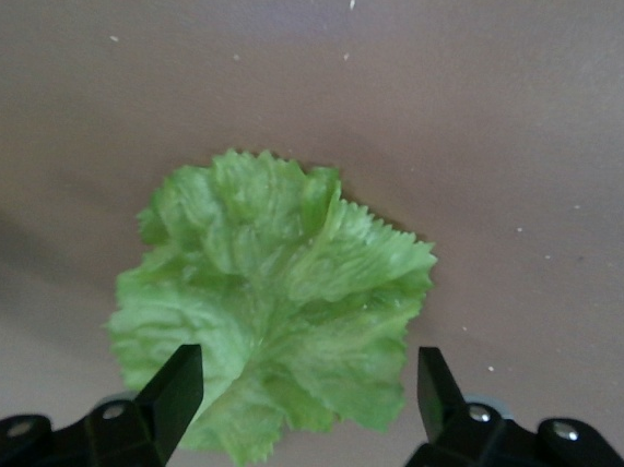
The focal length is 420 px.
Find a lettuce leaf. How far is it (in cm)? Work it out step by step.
Position in the image: (269, 271)
Endpoints: (119, 276), (404, 344)
Span in pixels = sqrt((404 - 119)^2 + (344 - 276)^2) = 293 px
Physical span: about 11.1 cm
Depth = focal length * physical span / span in pixels = 420 * 11.1 / 293 = 15.9 cm
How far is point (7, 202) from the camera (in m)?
0.179
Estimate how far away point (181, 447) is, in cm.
20.5
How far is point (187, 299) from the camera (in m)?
0.165
